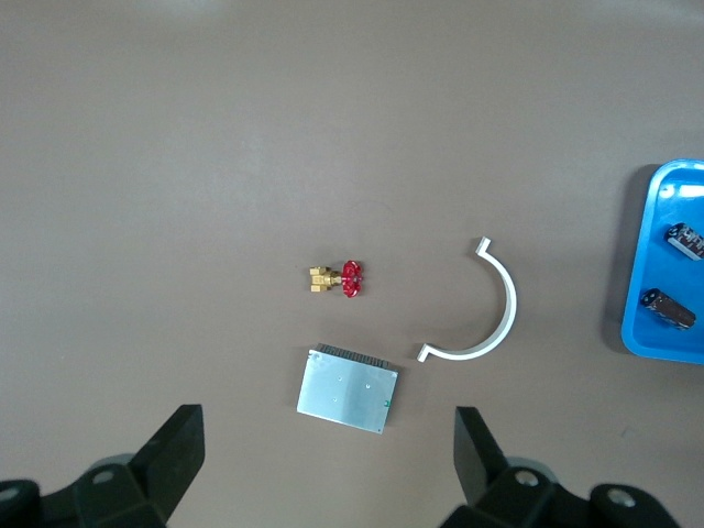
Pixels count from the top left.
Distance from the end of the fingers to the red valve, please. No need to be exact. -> 0.43 meters.
